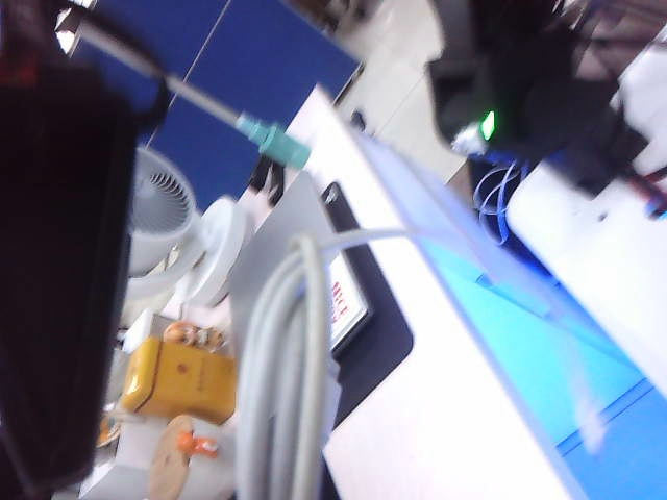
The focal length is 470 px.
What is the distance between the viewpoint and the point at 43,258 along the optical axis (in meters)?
0.094

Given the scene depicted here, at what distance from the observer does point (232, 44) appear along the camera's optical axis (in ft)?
6.905

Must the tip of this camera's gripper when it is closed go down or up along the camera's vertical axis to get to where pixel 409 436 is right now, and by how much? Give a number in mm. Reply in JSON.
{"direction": "down", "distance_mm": 115}

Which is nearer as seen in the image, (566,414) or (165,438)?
(165,438)

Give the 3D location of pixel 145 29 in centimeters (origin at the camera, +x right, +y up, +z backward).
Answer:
(-84.4, 95.2, -203.8)

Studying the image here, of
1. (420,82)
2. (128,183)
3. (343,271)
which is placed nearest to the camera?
(128,183)

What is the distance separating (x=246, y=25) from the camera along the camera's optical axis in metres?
2.082

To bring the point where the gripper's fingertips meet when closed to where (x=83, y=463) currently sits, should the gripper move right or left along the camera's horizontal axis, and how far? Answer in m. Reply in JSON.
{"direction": "left", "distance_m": 0.034}

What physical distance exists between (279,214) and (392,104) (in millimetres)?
1497

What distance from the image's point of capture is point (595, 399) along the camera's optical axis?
904mm

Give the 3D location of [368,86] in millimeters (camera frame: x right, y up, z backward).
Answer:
(126, 796, -2288)

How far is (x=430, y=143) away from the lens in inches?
68.62

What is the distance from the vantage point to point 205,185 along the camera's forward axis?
7.669 ft

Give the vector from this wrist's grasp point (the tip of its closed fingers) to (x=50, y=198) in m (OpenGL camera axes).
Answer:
(-0.053, 0.049, -0.006)

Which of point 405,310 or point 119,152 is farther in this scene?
point 405,310

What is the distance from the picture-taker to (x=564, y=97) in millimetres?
262

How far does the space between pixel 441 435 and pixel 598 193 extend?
0.700 feet

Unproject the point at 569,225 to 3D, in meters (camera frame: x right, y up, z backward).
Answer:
(0.166, 0.019, -0.347)

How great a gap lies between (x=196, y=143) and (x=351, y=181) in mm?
1794

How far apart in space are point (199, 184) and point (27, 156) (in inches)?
91.71

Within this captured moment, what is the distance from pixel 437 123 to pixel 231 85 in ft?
6.798

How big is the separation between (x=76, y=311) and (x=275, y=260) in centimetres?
56.8

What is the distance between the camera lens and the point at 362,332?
483mm

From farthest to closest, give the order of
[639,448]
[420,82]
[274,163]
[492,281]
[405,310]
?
[420,82] > [639,448] > [274,163] > [492,281] > [405,310]

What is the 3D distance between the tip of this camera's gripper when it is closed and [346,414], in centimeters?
38.4

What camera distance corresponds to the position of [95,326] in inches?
3.57

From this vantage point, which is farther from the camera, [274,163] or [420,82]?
[420,82]
